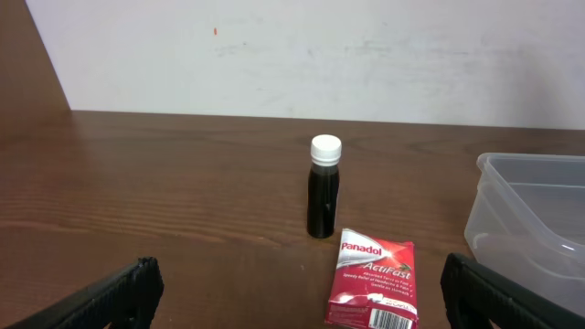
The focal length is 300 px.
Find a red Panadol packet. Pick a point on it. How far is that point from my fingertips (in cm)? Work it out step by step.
Where the fingertips would meet: pixel (291, 270), depth ≈ 9.5 cm
Red Panadol packet: pixel (372, 300), depth ≈ 23.2 cm
Forward = object depth - fingertip depth = 23.2 - 9.5 = 13.7 cm
Right of the fingertips ≈ 6.2 cm
Down from the fingertips ≈ 7.2 cm
Distance = √(forward² + right² + down²) = √(13.7² + 6.2² + 7.2²) = 16.7 cm
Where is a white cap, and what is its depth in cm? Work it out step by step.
Location: (325, 144)
Edges: (326, 134), (326, 165)
Apparent size = 165 - 134 = 31 px
Physical size ≈ 3.2 cm
Distance = focal length · physical size / apparent size = 300 · 3.2 / 31 = 31.0 cm
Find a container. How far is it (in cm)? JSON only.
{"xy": [525, 229], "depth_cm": 23.9}
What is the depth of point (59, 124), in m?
0.595
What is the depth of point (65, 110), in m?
0.650
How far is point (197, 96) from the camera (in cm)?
61.2
